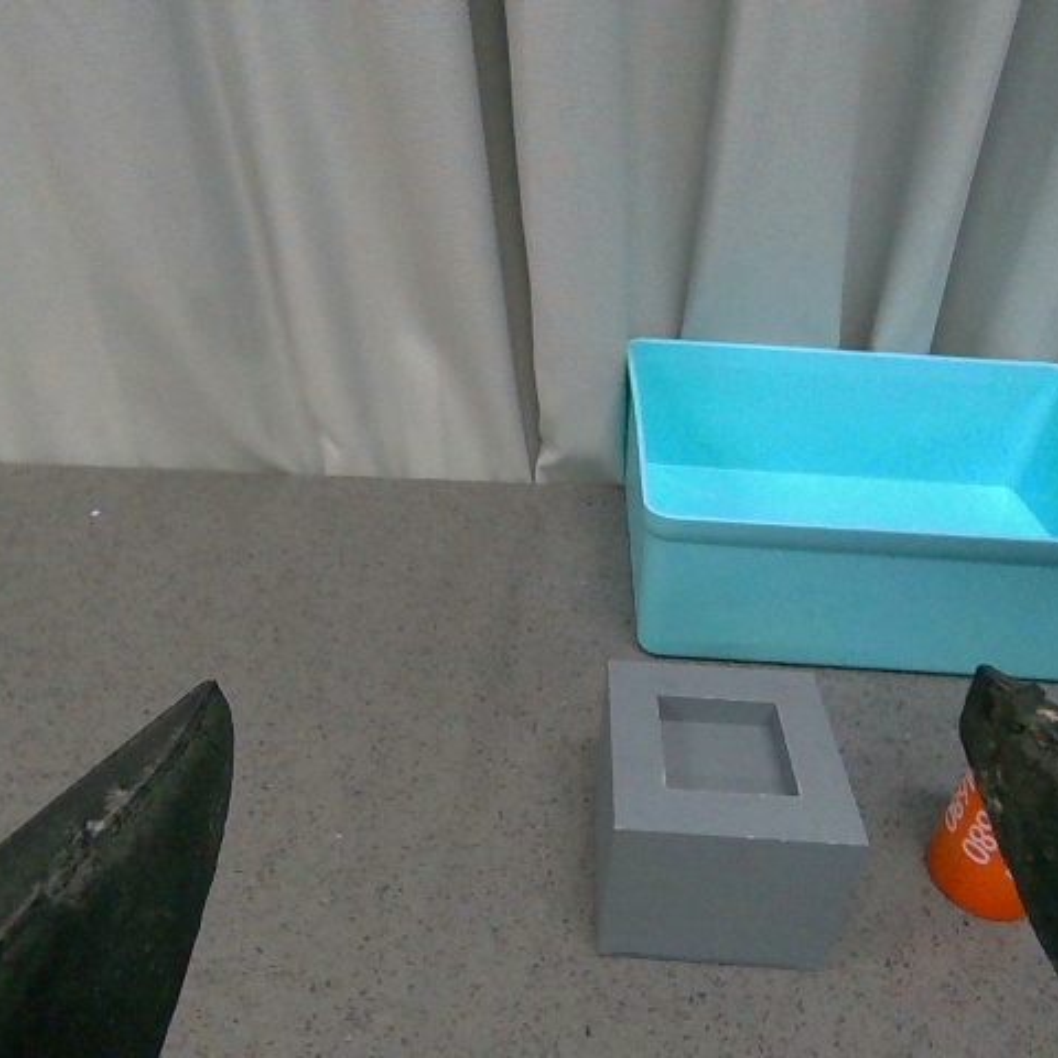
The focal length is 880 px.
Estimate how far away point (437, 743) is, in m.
0.450
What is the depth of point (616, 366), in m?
0.613
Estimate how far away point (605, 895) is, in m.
0.338
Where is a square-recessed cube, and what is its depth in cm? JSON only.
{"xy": [730, 832], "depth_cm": 31.3}
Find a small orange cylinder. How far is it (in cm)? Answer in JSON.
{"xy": [970, 871], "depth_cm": 36.9}
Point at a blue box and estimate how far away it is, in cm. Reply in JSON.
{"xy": [843, 508], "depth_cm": 64.1}
